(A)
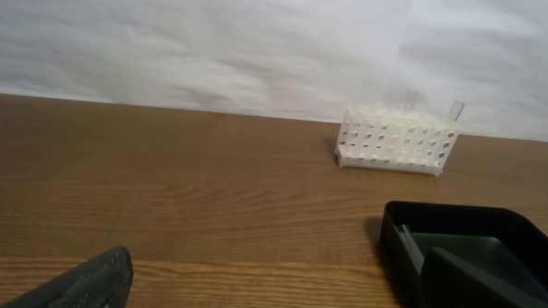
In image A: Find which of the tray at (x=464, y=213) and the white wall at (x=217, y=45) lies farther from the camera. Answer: the white wall
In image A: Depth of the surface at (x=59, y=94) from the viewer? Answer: 60.0 cm
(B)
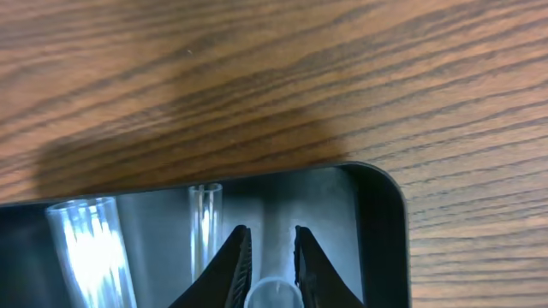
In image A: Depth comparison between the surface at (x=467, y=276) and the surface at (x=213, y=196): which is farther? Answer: the surface at (x=213, y=196)
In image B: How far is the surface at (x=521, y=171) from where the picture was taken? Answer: 14.9 cm
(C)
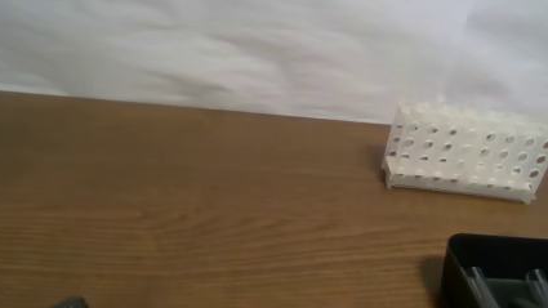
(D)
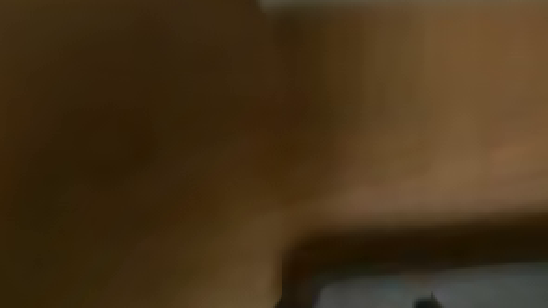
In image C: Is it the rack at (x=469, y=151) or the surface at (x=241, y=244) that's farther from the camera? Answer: the rack at (x=469, y=151)
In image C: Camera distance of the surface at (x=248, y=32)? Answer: 59.1 cm
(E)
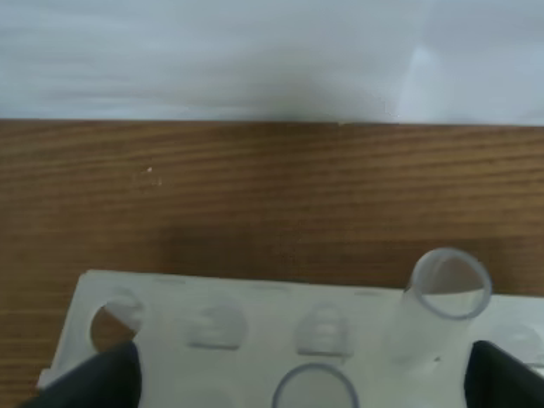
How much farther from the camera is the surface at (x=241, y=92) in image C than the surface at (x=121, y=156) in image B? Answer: 47.6 cm
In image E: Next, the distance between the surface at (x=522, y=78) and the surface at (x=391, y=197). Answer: 9.9 cm
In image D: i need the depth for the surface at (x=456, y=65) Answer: 28.7 cm
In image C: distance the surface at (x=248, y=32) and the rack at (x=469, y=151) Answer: 33.2 cm
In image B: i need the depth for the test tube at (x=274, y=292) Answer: 16.6 cm
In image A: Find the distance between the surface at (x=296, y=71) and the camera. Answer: 59.9 cm
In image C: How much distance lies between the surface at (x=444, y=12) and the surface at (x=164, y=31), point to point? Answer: 38.8 cm
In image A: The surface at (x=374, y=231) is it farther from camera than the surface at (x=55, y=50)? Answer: no
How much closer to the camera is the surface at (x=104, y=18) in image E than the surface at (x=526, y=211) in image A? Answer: 21.3 cm
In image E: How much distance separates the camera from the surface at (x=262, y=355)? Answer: 13.2 cm
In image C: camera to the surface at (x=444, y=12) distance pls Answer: 57.3 cm
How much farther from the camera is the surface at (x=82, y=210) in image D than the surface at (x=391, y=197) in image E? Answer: 4.7 cm
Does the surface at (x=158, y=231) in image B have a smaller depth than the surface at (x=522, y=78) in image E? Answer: yes
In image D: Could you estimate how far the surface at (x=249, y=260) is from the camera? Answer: 29.2 cm
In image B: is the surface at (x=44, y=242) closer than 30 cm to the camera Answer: yes
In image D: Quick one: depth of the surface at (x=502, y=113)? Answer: 28.1 cm
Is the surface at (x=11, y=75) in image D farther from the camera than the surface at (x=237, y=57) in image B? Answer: yes
